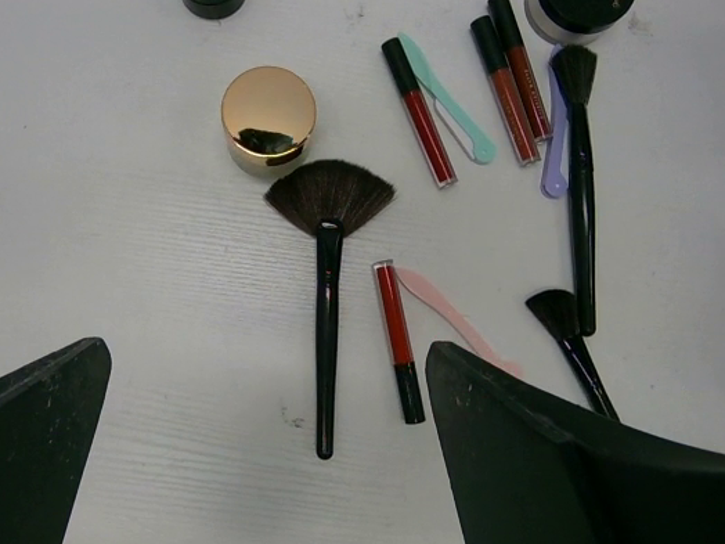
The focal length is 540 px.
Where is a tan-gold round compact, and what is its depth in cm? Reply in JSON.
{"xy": [269, 116], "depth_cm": 30.8}
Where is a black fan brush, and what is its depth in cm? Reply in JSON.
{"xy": [324, 307], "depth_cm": 33.6}
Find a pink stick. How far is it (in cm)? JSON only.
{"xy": [453, 313], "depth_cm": 34.6}
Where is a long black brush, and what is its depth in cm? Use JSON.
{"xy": [580, 197], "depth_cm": 34.5}
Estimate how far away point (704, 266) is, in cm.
35.4
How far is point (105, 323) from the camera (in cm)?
34.1
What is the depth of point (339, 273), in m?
0.347
